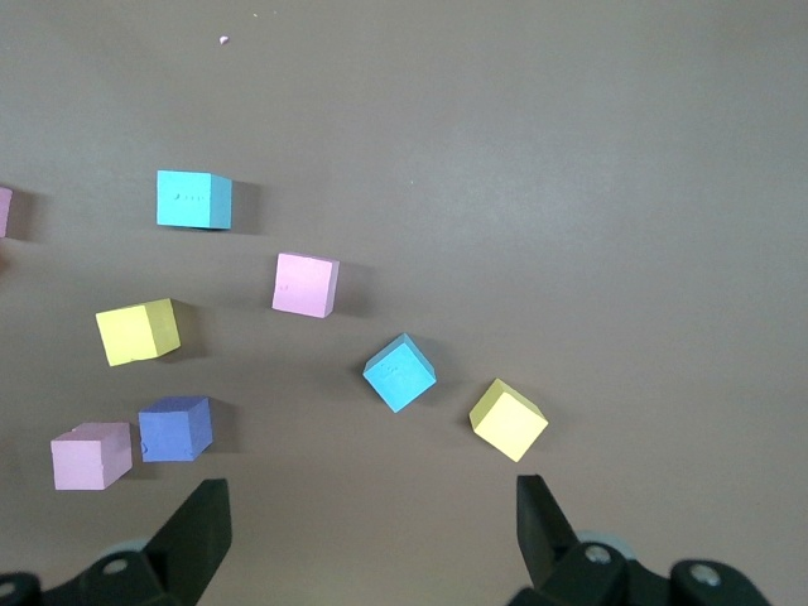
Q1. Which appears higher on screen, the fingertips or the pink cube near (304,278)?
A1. The pink cube near (304,278) is higher in the photo.

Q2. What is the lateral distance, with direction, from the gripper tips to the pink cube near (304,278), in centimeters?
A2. Probably 9.8 cm left.

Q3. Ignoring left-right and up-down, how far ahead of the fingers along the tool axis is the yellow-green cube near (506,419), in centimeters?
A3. That'd be 38.0 cm.

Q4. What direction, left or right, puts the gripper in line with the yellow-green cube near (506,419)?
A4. Confirmed: right.

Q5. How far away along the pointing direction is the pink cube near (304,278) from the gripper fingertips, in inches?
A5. Something like 15.1 in.

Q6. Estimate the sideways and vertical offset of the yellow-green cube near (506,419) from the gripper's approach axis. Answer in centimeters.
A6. Go 12.8 cm right and 11.6 cm down.

